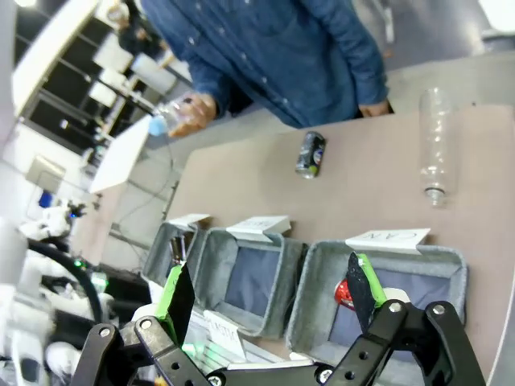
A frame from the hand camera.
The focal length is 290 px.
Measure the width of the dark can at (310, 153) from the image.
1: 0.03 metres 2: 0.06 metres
2
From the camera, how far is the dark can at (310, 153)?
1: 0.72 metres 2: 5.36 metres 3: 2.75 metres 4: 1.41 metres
1
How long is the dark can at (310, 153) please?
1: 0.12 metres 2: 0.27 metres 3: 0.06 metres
1
